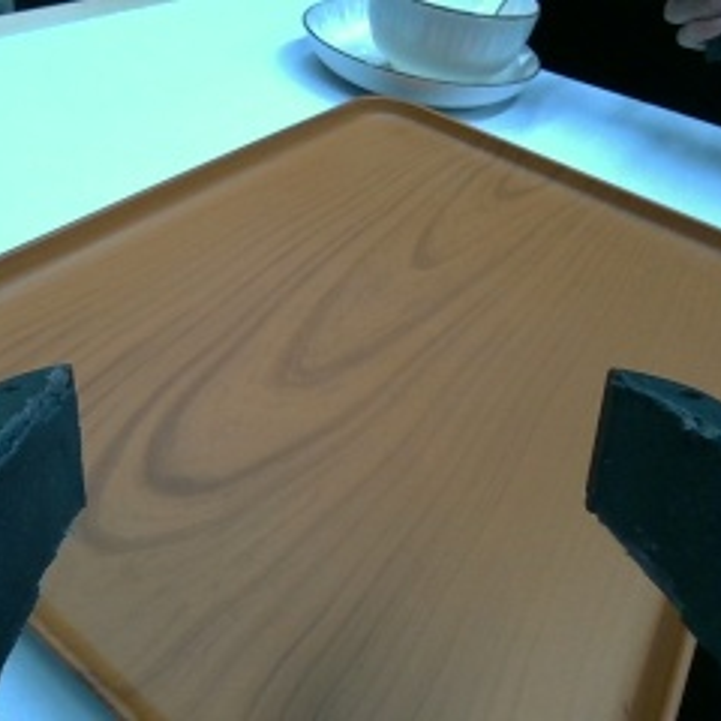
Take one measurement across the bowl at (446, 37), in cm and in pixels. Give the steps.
Physical size ≈ 10.3 cm
Edges: (374, 40), (527, 40)
Size in pixels = 527 - 374 = 153 px
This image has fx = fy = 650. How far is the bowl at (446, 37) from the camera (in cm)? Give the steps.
Depth = focal length * physical size / size in pixels = 650 * 10.3 / 153 = 43.8 cm
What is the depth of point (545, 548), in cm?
20.9
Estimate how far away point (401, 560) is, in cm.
20.0
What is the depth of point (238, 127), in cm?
40.3
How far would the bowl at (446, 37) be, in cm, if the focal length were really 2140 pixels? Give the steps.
Depth = focal length * physical size / size in pixels = 2140 * 10.3 / 153 = 144.1 cm
